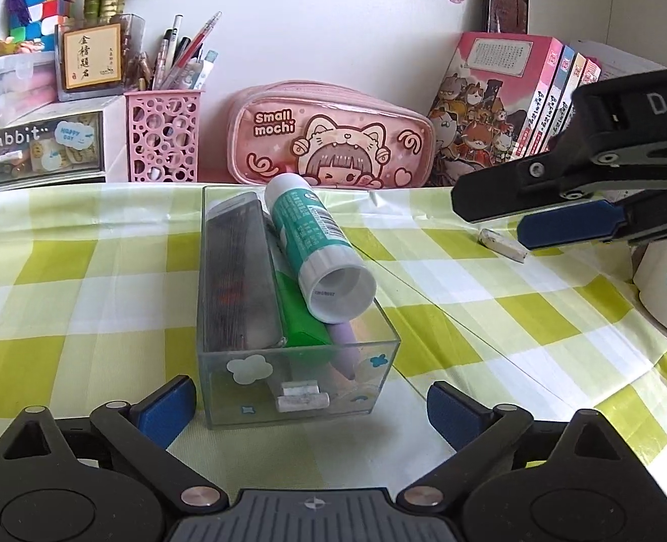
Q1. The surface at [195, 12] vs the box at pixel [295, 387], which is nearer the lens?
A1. the box at pixel [295, 387]

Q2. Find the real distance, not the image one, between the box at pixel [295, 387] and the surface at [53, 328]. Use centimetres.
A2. 14.1 centimetres

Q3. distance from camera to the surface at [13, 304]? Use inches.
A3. 6.6 inches

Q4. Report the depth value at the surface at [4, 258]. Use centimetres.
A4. 20.1 centimetres

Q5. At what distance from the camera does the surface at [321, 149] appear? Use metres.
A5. 0.352 metres

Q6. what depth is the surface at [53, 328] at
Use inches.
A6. 6.4 inches

